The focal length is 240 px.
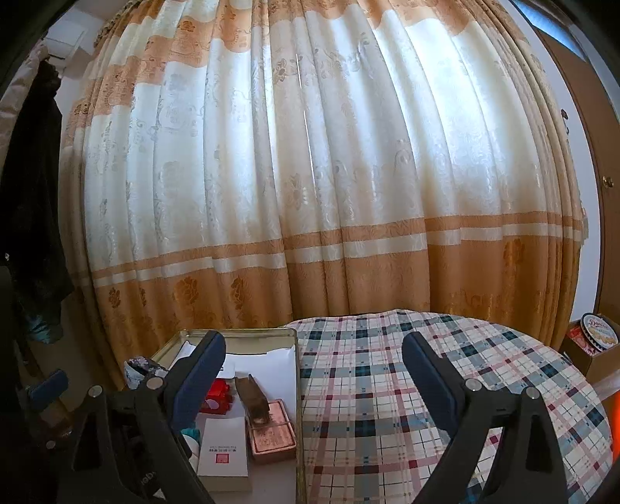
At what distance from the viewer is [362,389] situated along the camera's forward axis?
264 millimetres

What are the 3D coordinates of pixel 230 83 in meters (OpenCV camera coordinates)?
(-0.236, -0.526, 0.500)

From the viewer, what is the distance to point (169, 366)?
285mm

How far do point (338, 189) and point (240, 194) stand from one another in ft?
0.870

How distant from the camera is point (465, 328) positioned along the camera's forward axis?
33.4cm

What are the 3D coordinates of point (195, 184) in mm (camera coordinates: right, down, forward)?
(-343, -242, 607)

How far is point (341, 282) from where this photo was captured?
528mm

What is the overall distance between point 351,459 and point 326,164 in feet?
1.686

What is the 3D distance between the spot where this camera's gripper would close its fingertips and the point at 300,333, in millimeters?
312

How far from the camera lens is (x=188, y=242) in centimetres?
61.7

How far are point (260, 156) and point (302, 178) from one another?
0.375 feet

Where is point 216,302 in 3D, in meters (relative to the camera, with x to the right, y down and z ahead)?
(-0.292, 0.106, 0.674)

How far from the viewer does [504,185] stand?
483 mm

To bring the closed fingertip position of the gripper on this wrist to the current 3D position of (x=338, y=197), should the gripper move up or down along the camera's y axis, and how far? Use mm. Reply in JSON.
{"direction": "up", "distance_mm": 186}

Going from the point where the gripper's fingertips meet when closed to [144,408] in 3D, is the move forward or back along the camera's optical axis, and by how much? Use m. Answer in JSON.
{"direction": "back", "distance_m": 0.078}

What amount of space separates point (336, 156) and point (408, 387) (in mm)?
454

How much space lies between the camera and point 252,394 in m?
0.200

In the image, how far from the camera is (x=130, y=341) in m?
0.692

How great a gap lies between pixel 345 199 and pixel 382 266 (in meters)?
0.165

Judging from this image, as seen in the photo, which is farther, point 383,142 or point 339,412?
point 383,142

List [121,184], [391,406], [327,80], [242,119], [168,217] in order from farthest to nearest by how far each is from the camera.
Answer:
[121,184]
[168,217]
[242,119]
[327,80]
[391,406]

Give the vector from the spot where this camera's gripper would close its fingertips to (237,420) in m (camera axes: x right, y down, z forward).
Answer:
(-0.073, 0.110, 0.057)

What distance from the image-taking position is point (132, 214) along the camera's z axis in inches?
22.95

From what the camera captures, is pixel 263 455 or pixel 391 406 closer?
pixel 263 455

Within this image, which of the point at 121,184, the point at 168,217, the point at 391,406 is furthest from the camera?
the point at 121,184

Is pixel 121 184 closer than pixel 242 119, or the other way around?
pixel 242 119

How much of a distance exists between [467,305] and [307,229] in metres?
0.489
